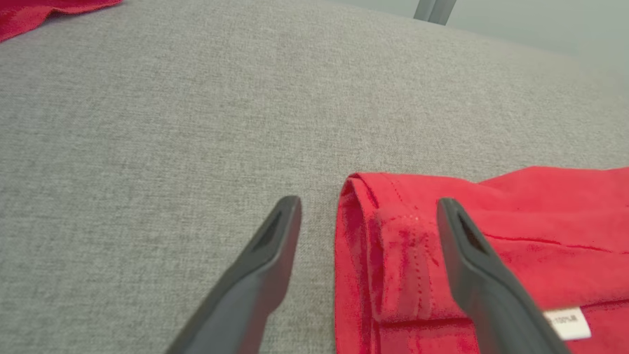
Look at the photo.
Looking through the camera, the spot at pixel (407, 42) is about 0.299 m away.
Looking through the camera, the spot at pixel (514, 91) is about 0.269 m away.
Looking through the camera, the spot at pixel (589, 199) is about 0.179 m away.
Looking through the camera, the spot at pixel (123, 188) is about 0.155 m away.
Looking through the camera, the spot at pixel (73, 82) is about 0.193 m away.
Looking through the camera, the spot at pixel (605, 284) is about 0.130 m away.
